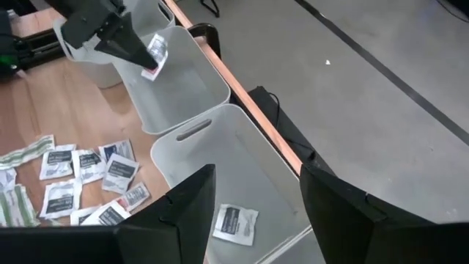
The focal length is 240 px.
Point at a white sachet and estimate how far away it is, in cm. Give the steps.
Position in the image: (61, 202)
Edges: (44, 198), (79, 198)
Size in the image = 79 - 44 = 35 px
True size ≈ 5.3 cm
Depth = focal length × true size / size in the image = 240 × 5.3 / 35 = 36.3 cm
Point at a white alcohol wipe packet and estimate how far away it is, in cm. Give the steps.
Position in the image: (237, 218)
Edges: (217, 220), (253, 228)
Size in the image = √((253 - 217)² + (228 - 220)²) = 37 px
True size ≈ 5.2 cm
Depth = focal length × true size / size in the image = 240 × 5.2 / 37 = 33.7 cm
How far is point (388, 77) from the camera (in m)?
1.578
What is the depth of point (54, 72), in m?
0.477
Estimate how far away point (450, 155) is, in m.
1.303
